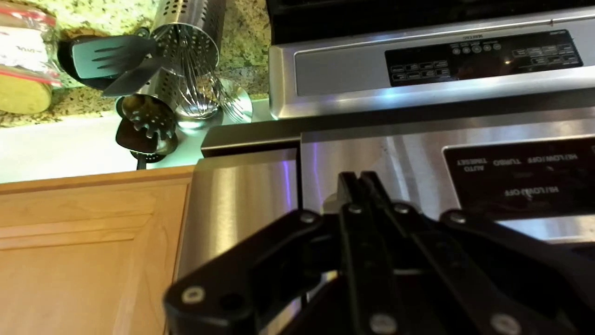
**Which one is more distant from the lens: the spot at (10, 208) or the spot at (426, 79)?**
The spot at (426, 79)

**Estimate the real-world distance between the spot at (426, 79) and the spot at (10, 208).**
60.0 centimetres

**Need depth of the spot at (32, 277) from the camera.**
29.8 centimetres

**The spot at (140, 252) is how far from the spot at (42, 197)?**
12.8 centimetres

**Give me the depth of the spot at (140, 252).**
29.4 centimetres

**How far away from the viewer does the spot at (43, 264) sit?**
30.2 centimetres

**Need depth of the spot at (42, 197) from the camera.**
33.4 centimetres

